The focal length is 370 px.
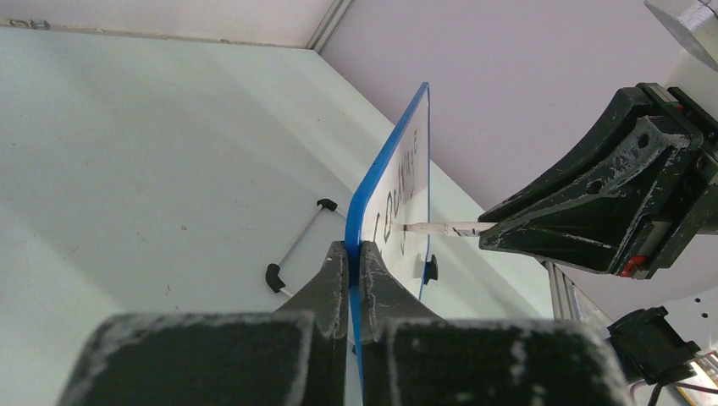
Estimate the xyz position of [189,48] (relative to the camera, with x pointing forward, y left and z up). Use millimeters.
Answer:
(504, 241, 216)

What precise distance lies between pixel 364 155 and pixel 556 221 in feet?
1.377

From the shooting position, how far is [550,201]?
21.7 centimetres

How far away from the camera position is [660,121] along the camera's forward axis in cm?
17.5

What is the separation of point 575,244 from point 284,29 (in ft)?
2.193

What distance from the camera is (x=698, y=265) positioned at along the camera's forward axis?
2.349 ft

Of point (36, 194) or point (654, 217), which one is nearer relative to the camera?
point (654, 217)

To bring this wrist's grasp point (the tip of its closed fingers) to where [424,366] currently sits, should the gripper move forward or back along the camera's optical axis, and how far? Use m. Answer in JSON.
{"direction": "back", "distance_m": 0.118}

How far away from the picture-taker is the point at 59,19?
1.200ft

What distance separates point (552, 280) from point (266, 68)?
27.27 inches

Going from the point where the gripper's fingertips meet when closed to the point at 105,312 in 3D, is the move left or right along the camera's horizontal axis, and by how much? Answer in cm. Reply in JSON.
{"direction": "left", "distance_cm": 16.0}

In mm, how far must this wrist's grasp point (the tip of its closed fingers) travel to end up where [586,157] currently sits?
156

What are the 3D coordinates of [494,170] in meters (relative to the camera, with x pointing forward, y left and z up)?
(0.793, -0.290, 0.072)

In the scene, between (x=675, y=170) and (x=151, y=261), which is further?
(x=151, y=261)

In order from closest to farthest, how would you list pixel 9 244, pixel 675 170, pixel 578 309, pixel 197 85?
pixel 675 170 → pixel 9 244 → pixel 197 85 → pixel 578 309

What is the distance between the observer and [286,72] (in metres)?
0.654

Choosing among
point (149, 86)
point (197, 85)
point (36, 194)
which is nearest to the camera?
point (36, 194)

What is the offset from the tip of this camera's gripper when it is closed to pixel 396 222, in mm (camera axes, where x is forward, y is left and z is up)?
(67, -22, 8)

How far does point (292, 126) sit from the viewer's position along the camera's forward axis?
0.530 metres

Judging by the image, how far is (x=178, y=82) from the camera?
17.06 inches

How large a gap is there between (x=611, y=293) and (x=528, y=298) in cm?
32.3

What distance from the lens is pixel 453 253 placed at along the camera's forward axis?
56.6cm

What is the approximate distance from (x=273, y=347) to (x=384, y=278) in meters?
0.070

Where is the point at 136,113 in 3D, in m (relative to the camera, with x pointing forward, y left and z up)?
(0.358, 0.223, 0.089)

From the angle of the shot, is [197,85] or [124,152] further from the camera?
[197,85]

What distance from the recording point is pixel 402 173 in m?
0.221

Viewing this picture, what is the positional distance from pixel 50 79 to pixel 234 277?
9.67 inches
